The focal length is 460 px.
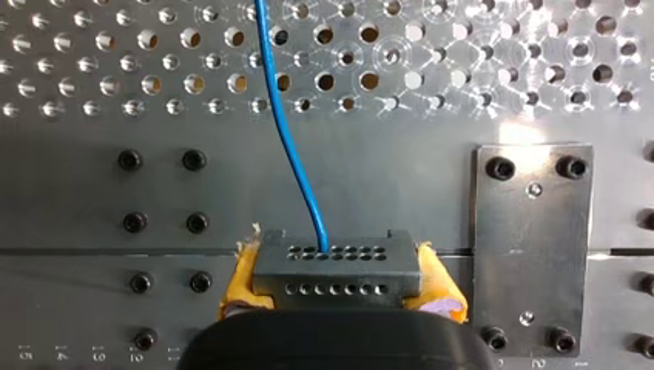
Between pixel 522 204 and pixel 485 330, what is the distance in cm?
6.2

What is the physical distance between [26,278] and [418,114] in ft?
0.69

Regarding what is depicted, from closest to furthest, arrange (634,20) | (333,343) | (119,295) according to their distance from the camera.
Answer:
(333,343), (634,20), (119,295)

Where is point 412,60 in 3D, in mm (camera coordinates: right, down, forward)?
(37, -61, 205)

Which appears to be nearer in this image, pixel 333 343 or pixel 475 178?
pixel 333 343

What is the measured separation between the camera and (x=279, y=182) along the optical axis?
8.60 inches

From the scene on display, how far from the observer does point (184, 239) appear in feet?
0.74

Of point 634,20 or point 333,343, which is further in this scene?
point 634,20

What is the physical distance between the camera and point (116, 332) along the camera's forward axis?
237 millimetres

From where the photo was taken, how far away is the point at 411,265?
0.12 meters

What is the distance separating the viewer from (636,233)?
0.21 metres

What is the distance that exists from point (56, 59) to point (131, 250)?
0.10 m

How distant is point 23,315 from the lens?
0.783 feet

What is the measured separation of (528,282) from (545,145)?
2.48 inches

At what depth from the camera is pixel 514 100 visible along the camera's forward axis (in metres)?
0.20

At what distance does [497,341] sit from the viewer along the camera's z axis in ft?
0.72

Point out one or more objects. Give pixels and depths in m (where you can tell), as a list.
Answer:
- blue cable (289,145)
- connector (337,270): 0.115 m

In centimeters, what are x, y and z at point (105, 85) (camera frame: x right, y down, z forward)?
(-10.4, -5.2, 21.6)
